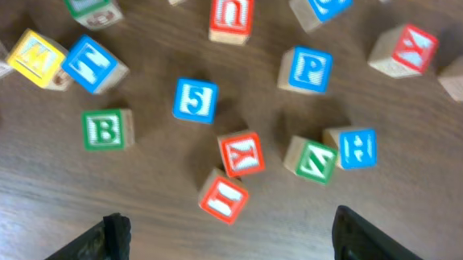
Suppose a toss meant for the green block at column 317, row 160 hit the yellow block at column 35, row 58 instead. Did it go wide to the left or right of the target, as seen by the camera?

Left.

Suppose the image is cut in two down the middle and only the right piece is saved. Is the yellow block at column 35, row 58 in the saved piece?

No.

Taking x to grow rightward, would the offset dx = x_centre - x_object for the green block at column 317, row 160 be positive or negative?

Negative.

